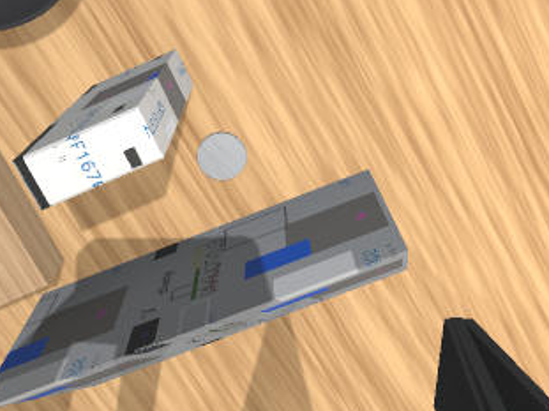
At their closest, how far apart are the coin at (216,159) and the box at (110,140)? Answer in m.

0.022

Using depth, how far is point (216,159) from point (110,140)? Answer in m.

0.106

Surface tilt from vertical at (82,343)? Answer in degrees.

0

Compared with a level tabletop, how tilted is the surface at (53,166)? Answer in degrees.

0

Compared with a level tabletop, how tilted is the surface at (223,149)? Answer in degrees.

0

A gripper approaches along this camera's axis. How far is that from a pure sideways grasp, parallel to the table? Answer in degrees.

69

